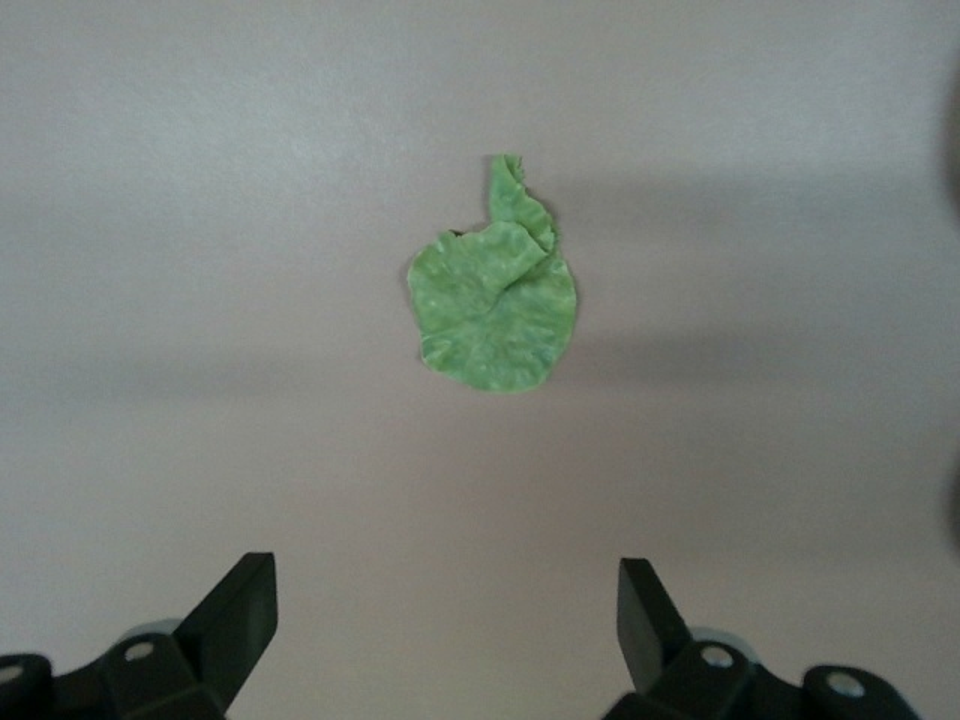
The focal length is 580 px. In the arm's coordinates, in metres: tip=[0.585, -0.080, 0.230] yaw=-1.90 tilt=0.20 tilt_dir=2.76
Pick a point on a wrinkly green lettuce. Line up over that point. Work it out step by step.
Wrinkly green lettuce: pixel (491, 291)
Spot straight below the gripper: (472, 358)
Offset right in the image ≈ 0.013 m
Offset up in the image ≈ 0.047 m
Image right, in the arm's axes = (cos(yaw), sin(yaw)) = (cos(-1.90), sin(-1.90)) = (-0.323, -0.946)
Image up, in the arm's axes = (-sin(yaw), cos(yaw)) = (0.946, -0.323)
Move = offset right × image right + offset up × image up = 0.013 × (-0.323, -0.946) + 0.047 × (0.946, -0.323) = (0.040, -0.027) m
Target = tip + move = (0.585, -0.080) + (0.040, -0.027) = (0.625, -0.107) m
Length of the move = √(0.040² + (-0.027)²) = 0.048 m
Lined up before moving (within 0.02 m)? 0.048 ≥ 0.02, so no
